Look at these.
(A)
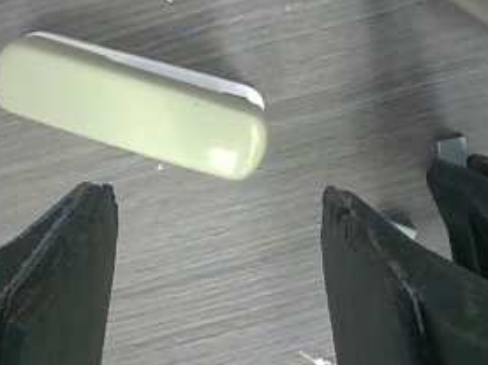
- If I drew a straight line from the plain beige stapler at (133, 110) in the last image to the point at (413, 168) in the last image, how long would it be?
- 13.5 cm.
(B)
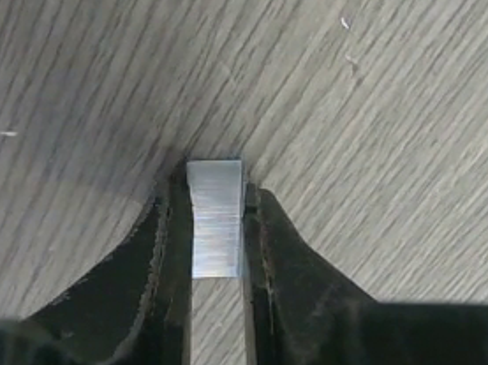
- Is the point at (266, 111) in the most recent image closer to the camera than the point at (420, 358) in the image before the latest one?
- No.
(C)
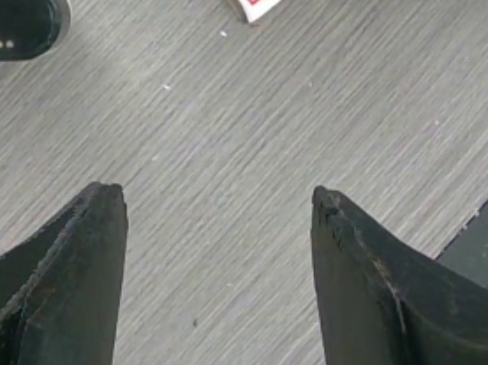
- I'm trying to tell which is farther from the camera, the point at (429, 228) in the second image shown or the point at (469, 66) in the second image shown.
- The point at (429, 228) in the second image shown.
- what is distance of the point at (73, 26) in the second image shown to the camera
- 12.4 cm.
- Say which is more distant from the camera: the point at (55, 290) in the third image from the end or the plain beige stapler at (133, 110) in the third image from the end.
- The plain beige stapler at (133, 110) in the third image from the end.
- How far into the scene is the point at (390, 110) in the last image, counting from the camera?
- 34.4 cm.
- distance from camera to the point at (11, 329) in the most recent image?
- 7.6 cm.
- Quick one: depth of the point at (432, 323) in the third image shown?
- 7.6 cm.
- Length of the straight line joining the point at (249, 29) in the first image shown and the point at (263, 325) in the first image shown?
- 13.9 cm.
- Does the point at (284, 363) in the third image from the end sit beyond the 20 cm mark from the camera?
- Yes.
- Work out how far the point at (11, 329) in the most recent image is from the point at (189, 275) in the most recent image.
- 25.8 cm.
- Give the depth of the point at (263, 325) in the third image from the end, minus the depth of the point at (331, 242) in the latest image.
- 21.3 cm.
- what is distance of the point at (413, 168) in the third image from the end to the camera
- 31.3 cm.
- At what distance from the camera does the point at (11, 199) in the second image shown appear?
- 14.7 cm.
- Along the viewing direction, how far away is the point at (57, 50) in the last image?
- 28.2 cm.
